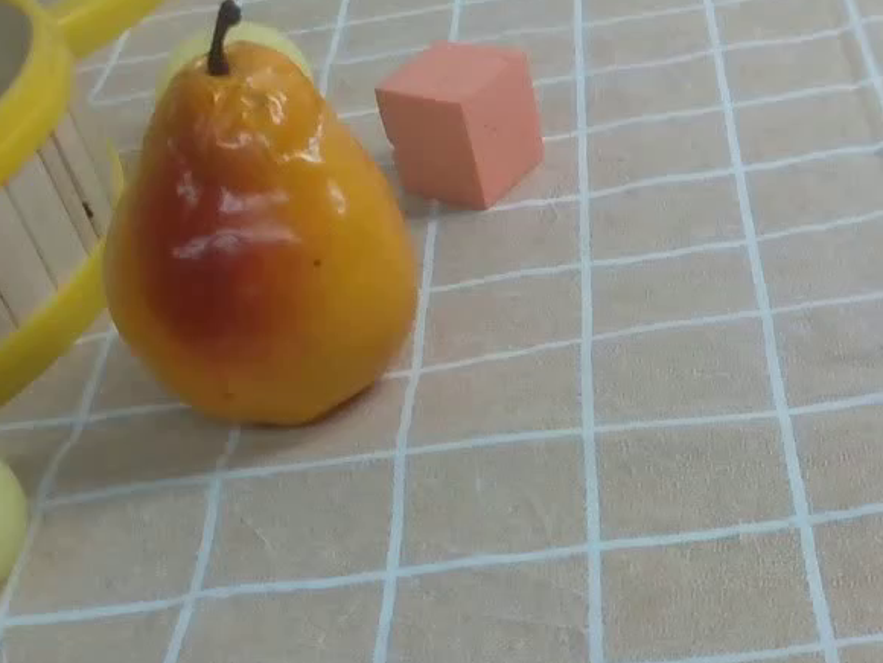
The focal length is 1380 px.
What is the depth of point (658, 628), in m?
0.29
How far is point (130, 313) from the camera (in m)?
0.33
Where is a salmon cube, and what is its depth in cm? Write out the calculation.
Location: (462, 124)
Opposite edges: (441, 41), (485, 208)
Apparent size = √((485 - 441)² + (208 - 41)²) = 173 px
Actual size ≈ 5.2 cm
Distance from the camera = focal length × actual size / apparent size = 1380 × 5.2 / 173 = 41.5 cm
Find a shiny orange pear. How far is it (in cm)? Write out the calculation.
Location: (261, 256)
Opposite edges: (153, 114), (354, 397)
Apparent size = √((354 - 153)² + (397 - 114)²) = 347 px
Actual size ≈ 8.2 cm
Distance from the camera = focal length × actual size / apparent size = 1380 × 8.2 / 347 = 32.6 cm
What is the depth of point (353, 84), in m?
0.51
